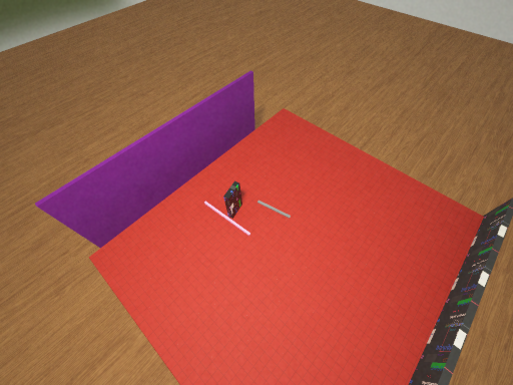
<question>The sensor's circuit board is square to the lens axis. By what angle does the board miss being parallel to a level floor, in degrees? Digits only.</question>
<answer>34</answer>
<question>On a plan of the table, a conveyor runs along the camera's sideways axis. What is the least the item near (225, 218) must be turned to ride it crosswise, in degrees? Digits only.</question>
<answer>51</answer>
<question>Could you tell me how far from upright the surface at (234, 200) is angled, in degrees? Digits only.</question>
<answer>0</answer>
